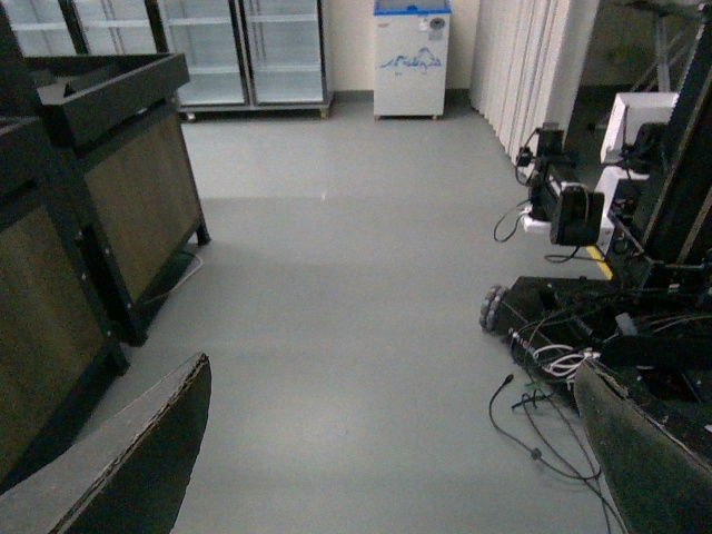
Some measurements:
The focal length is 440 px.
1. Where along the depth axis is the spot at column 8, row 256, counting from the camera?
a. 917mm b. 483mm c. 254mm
a. 917mm
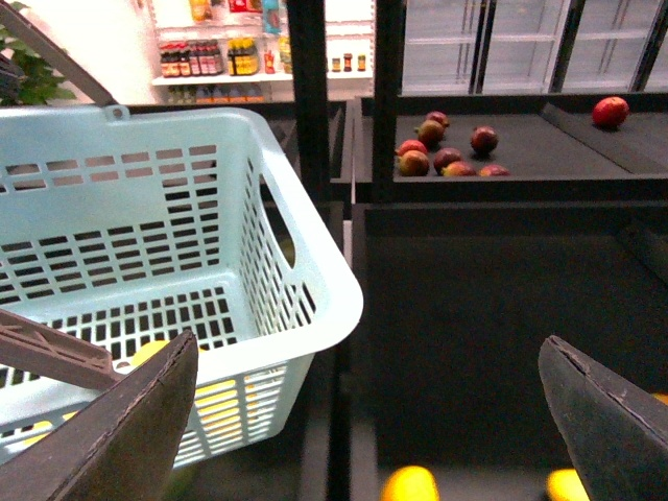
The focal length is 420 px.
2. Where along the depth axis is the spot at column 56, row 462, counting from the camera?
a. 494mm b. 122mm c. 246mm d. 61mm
d. 61mm
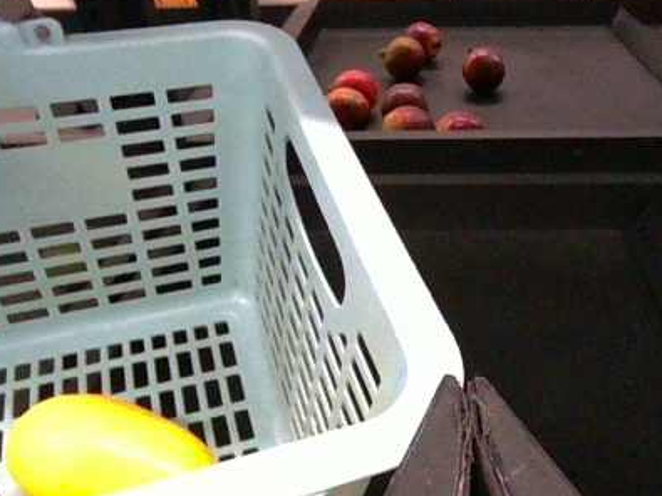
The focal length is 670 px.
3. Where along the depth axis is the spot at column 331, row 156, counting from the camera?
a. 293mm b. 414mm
a. 293mm
